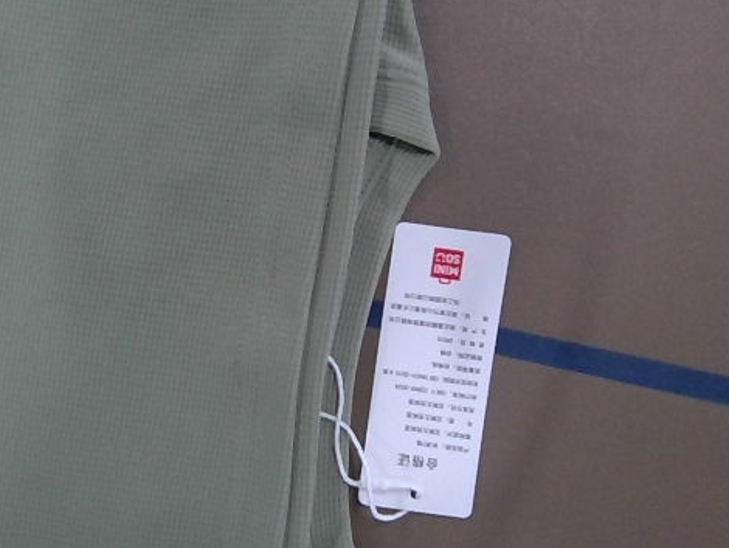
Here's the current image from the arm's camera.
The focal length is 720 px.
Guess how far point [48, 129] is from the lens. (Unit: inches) 9.7
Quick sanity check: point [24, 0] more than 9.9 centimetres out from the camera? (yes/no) yes
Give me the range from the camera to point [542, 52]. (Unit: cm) 25.1
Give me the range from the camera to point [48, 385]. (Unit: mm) 245
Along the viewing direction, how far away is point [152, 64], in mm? 246
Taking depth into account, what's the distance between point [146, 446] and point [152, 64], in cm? 13.2
